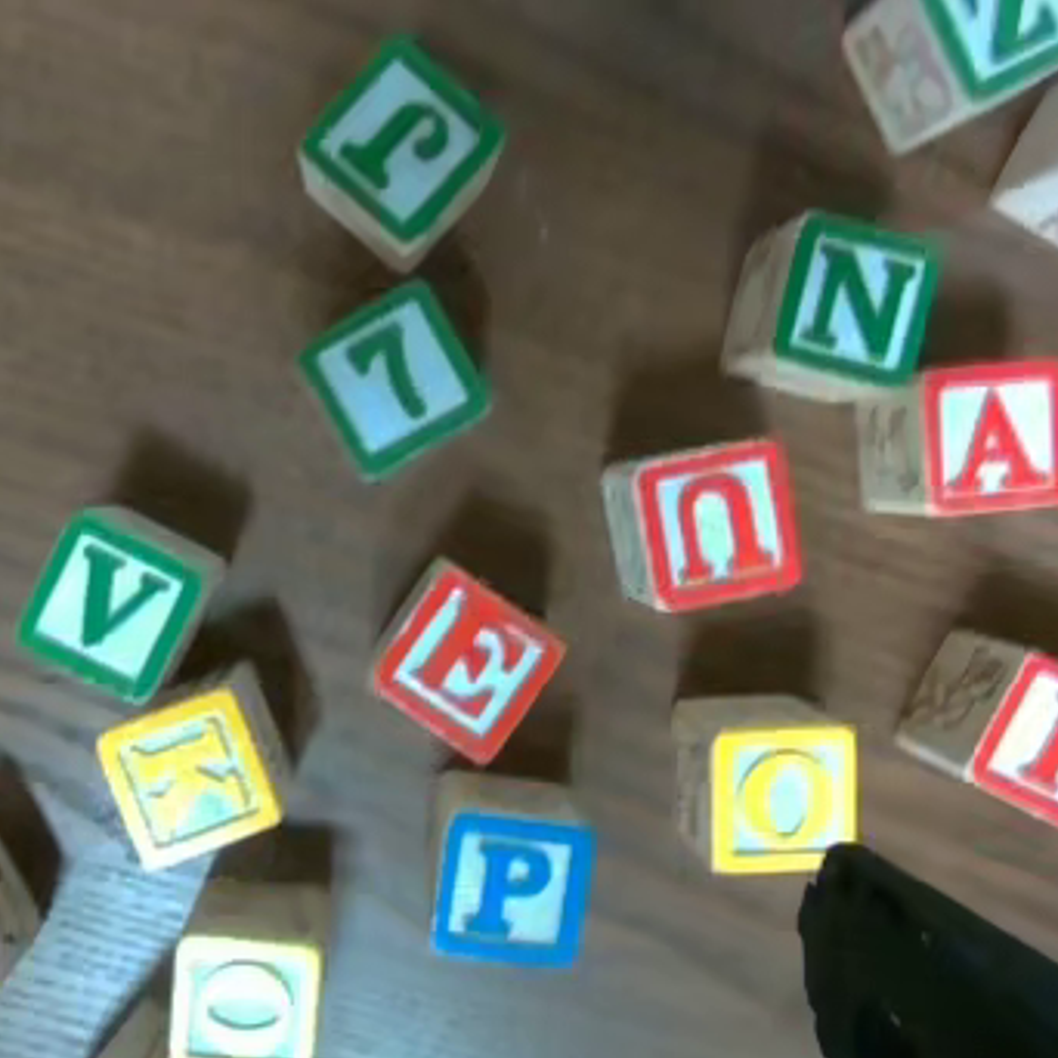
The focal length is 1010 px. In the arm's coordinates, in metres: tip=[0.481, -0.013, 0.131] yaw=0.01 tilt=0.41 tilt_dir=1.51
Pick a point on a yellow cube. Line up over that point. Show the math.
Yellow cube: pixel (190, 759)
Spot straight below the gripper: (365, 690)
Gap right in the image ≈ -0.035 m
Gap up in the image ≈ -0.014 m
Image right, in the arm's axes = (cos(yaw), sin(yaw)) = (cos(0.01), sin(0.01)) = (1.000, 0.010)
Image up, in the arm's axes = (-sin(yaw), cos(yaw)) = (-0.010, 1.000)
Move = gap right × image right + gap up × image up = -0.035 × (1.000, 0.010) + (-0.014) × (-0.010, 1.000) = (-0.035, -0.014) m
Target = tip + move = (0.481, -0.013) + (-0.035, -0.014) = (0.446, -0.027) m
Distance to move = √((-0.035)² + (-0.014)²) = 0.038 m
Lined up to begin with (within 0.02 m)? 0.038 ≥ 0.02, so no
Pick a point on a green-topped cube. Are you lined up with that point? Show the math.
Green-topped cube: pixel (403, 143)
Spot straight below the gripper: (365, 690)
Gap right in the image ≈ 0.006 m
Gap up in the image ≈ 0.108 m
Image right, in the arm's axes = (cos(yaw), sin(yaw)) = (cos(0.01), sin(0.01)) = (1.000, 0.010)
Image up, in the arm's axes = (-sin(yaw), cos(yaw)) = (-0.010, 1.000)
Move = gap right × image right + gap up × image up = 0.006 × (1.000, 0.010) + 0.108 × (-0.010, 1.000) = (0.005, 0.108) m
Target = tip + move = (0.481, -0.013) + (0.005, 0.108) = (0.486, 0.095) m
Distance to move = √(0.005² + 0.108²) = 0.108 m
Lined up (within 0.02 m)? 0.108 ≥ 0.02, so no
